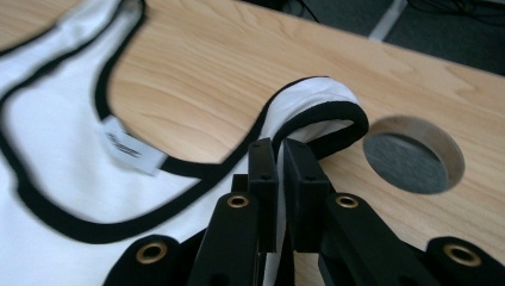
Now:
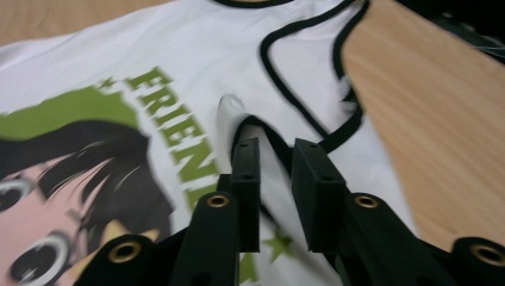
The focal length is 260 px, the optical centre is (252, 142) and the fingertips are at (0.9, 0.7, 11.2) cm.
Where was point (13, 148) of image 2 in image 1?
out of view
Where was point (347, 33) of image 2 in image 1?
[121, 50]
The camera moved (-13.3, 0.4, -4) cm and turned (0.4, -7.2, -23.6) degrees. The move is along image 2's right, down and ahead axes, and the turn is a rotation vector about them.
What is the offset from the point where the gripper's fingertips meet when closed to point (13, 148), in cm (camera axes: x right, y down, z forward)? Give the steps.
Same point in image 1: out of view, so can't triangulate
Estimated depth ≈ 15.7 cm
Right of the camera ≈ -14.6 cm
Down from the camera ≈ 0.4 cm
Offset = (right, down, depth) − fingertips = (-14.6, 0.4, 15.7) − (0.9, 0.7, 11.2) = (-15.5, -0.3, 4.5) cm
Between the fingers? no
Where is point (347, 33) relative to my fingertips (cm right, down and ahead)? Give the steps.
Same point in image 1: (121, 50)
Lens distortion: small
Without the rotation = (121, 50) rotated by (-0.4, 7.2, 23.6) degrees = (203, 20)
Shift in x = 203 − 347 = -144 px
Pixels from centre = 203 − 252 = -49 px
Depth = (focal length × move right − pixels from centre × move ahead) ÷ shift = (260 × (-13.3) − (-49) × (-4)) ÷ (-144) = (-3458 − 196) ÷ (-144) = -3654 ÷ (-144) = 25.4 cm
Right of the camera = (x − centre x) × depth ÷ focal length = (347 − 252) × 25.4 ÷ 260 = 9.3 cm
Down from the camera = (y − centre y) × depth ÷ focal length = (33 − 142) × 25.4 ÷ 260 = -10.6 cm
Offset = (right, down, depth) − fingertips = (9.3, -10.6, 25.4) − (0.9, 0.7, 11.2) = (8.4, -11.3, 14.2) cm
Between the fingers? no
